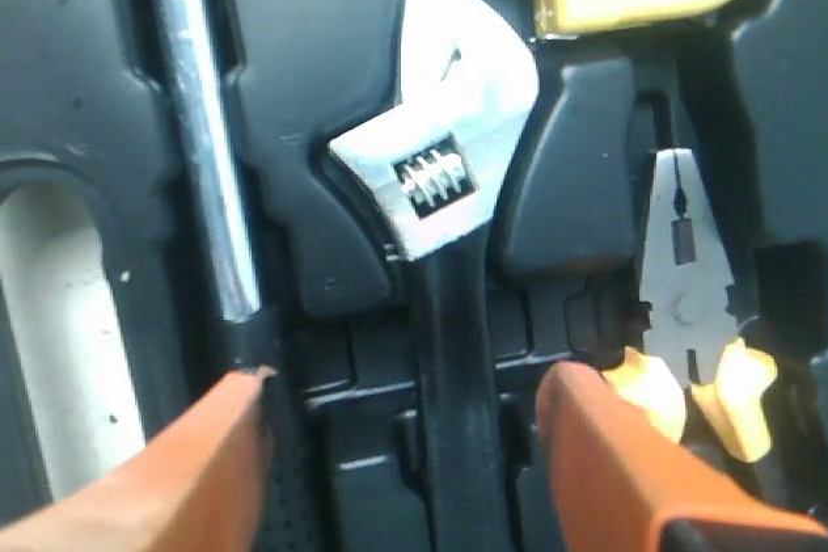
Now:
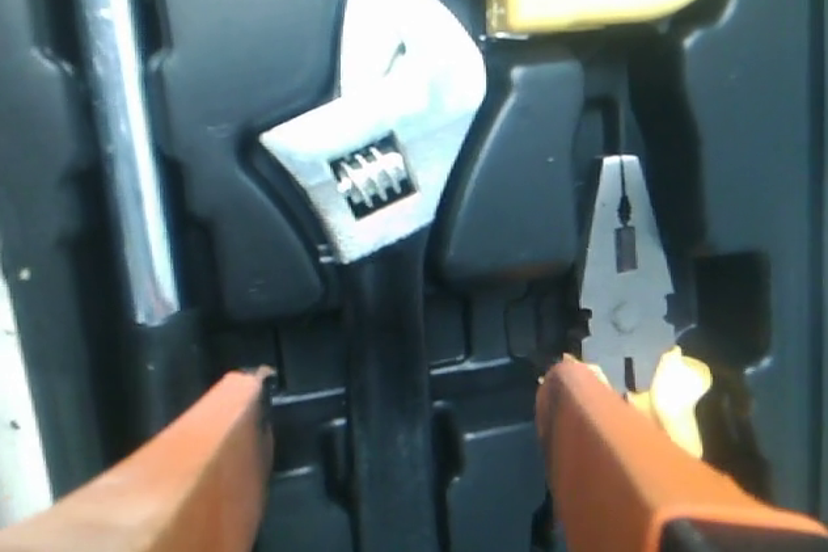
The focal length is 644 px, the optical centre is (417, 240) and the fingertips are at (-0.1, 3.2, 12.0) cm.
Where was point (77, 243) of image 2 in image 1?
[170, 247]
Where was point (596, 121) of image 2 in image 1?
[648, 116]
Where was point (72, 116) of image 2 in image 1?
[161, 129]
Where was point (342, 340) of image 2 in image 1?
[410, 335]
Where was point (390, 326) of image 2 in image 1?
[454, 322]
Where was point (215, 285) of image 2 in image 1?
[292, 283]
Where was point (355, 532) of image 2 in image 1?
[430, 520]
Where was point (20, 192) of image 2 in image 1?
[118, 201]
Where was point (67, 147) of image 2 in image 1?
[157, 159]
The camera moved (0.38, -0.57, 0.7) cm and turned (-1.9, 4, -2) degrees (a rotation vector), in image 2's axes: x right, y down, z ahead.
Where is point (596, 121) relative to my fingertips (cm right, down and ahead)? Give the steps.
Same point in image 1: (648, 116)
Lens distortion: small
With the camera's turn undone = (648, 116) rotated by (1.9, -4, 2) degrees = (604, 104)
Parallax in y = 104 - 121 = -17 px
Pixels from centre = 104 - 240 = -136 px
Depth = (focal length * move down - pixels from centre * move ahead) / parallax = (644 * (-0.57) - (-136) * 0.7) / (-17) = (-367.08 - (-95.2)) / (-17) = -271.88 / (-17) = 16.0 cm
Right of the camera = (x - centre x) * depth / focal length = (596 - 417) * 16.0 / 644 = 4.4 cm
Down from the camera = (y - centre y) * depth / focal length = (121 - 240) * 16.0 / 644 = -3.0 cm
Offset = (right, down, depth) - fingertips = (4.4, -3.0, 16.0) - (-0.1, 3.2, 12.0) = (4.5, -6.2, 4.0) cm
Between the fingers? no
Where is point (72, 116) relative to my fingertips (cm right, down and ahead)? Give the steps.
Same point in image 1: (161, 129)
Lens distortion: small
With the camera's turn undone = (161, 129) rotated by (1.9, -4, 2) degrees = (110, 93)
Parallax in x = 110 - 72 = 38 px
Pixels from centre = 110 - 417 = -307 px
Depth = (focal length * move right - pixels from centre * move ahead) / parallax = (644 * 0.38 - (-307) * 0.7) / 38 = (244.72 - (-214.9)) / 38 = 459.62 / 38 = 12.1 cm
Right of the camera = (x - centre x) * depth / focal length = (72 - 417) * 12.1 / 644 = -6.5 cm
Down from the camera = (y - centre y) * depth / focal length = (116 - 240) * 12.1 / 644 = -2.3 cm
Offset = (right, down, depth) - fingertips = (-6.5, -2.3, 12.1) - (-0.1, 3.2, 12.0) = (-6.4, -5.5, 0.1) cm
Between the fingers? no
